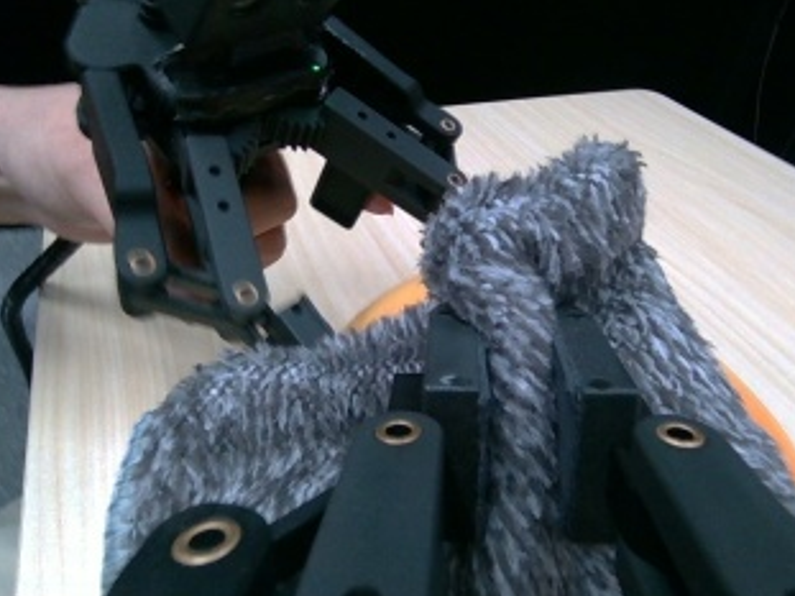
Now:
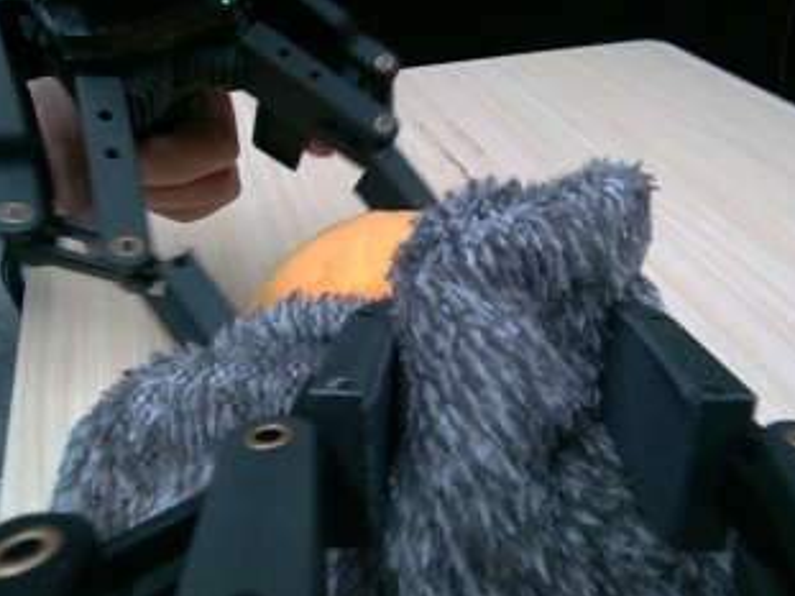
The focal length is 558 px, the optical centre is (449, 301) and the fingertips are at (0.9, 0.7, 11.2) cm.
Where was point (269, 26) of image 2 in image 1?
[348, 92]
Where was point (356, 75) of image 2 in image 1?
[420, 136]
